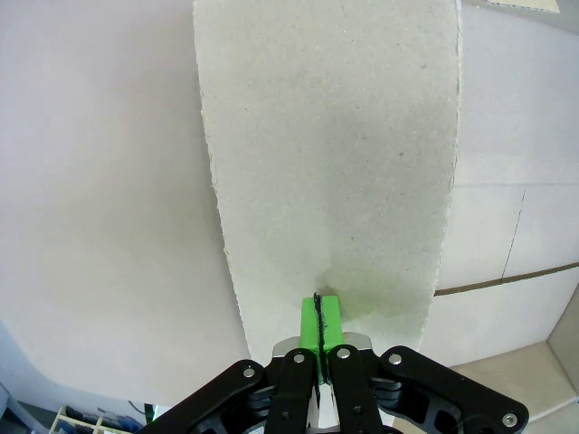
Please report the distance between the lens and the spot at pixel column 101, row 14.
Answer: 0.157 m
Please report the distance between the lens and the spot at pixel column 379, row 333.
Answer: 0.150 m
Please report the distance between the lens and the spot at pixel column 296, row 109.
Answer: 0.111 m
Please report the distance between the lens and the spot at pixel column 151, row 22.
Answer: 0.162 m
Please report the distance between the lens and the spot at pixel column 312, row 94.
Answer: 0.107 m
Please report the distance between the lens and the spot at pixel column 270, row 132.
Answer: 0.117 m
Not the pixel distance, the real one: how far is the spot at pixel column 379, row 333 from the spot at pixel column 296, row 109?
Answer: 0.110 m
